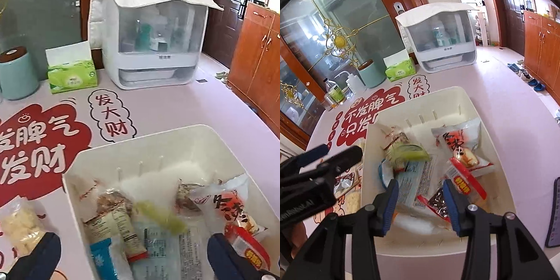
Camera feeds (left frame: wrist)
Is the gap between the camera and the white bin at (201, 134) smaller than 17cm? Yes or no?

no

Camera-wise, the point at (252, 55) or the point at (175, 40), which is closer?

point at (175, 40)

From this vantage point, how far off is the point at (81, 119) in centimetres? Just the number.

46.6

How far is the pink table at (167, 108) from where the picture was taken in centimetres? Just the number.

51.5

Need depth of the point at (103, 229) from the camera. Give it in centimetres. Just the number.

25.4

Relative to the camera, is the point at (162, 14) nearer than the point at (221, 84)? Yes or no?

yes

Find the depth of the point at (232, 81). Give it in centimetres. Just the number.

208.6

